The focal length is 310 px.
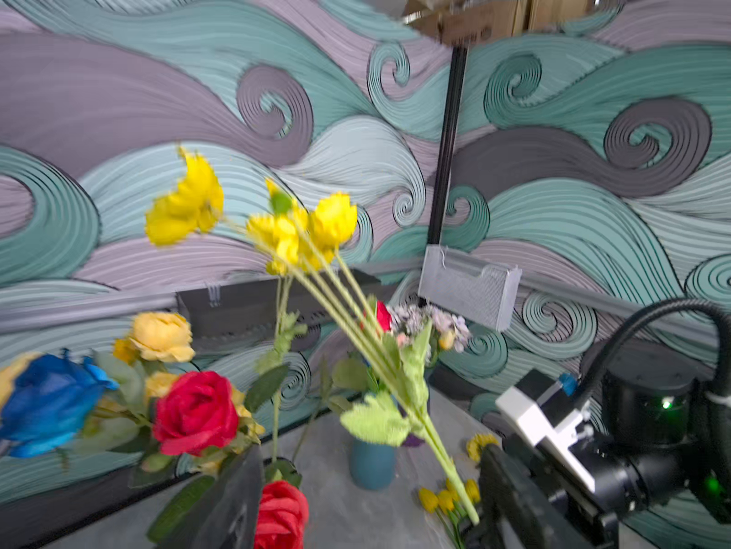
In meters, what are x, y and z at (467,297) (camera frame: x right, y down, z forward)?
(0.281, 0.060, 0.838)

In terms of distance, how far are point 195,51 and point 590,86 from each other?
2.518 feet

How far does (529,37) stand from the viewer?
2.394ft

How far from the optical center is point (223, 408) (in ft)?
0.721

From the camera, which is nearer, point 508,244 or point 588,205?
point 588,205

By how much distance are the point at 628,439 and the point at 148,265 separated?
0.693 m

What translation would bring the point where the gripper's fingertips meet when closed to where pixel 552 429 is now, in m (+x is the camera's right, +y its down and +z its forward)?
(0.135, 0.054, 0.125)

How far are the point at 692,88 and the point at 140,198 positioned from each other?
0.972 metres

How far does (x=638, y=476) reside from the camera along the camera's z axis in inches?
9.55

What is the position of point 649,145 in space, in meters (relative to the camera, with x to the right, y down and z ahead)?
(0.550, -0.233, 0.588)

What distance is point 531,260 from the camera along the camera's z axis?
2.559 feet

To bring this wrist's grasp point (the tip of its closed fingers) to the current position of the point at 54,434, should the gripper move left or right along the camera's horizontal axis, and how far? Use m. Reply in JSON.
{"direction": "left", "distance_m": 0.223}

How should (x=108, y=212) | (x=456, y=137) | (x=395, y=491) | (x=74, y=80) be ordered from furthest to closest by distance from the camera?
(x=456, y=137) > (x=395, y=491) > (x=108, y=212) > (x=74, y=80)

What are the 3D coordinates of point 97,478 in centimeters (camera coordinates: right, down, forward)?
(-50.8, 36.2, 58.3)

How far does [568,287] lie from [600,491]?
1.887 ft

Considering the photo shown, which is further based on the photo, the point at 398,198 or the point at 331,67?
the point at 398,198

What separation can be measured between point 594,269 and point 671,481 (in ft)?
1.760

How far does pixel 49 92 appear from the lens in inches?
16.95

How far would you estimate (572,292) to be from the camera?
704 millimetres

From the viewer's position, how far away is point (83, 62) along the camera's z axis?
0.443 m

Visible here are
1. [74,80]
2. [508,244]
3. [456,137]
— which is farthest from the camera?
[456,137]

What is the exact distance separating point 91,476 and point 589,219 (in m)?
1.119

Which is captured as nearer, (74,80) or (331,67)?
(74,80)

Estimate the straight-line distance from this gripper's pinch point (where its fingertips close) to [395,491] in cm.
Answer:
68.0

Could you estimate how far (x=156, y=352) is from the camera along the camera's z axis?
0.309 m

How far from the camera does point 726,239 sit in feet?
1.725

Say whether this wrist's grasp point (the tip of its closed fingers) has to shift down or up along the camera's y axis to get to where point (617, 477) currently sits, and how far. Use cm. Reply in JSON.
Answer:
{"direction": "down", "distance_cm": 10.0}
